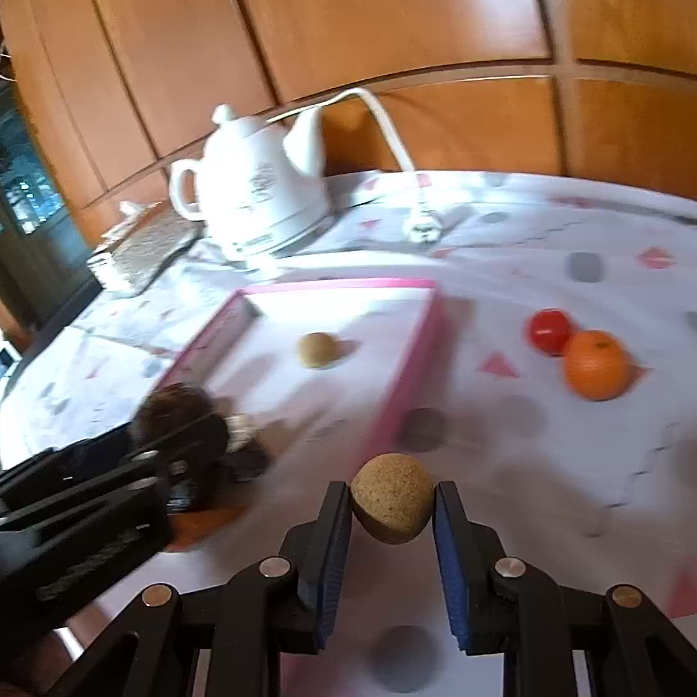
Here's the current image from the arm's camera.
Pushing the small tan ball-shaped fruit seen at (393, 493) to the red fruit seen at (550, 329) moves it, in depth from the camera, farther
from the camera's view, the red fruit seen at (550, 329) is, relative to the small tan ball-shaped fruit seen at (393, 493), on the right.
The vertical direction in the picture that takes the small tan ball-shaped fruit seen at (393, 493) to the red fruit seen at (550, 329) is up.
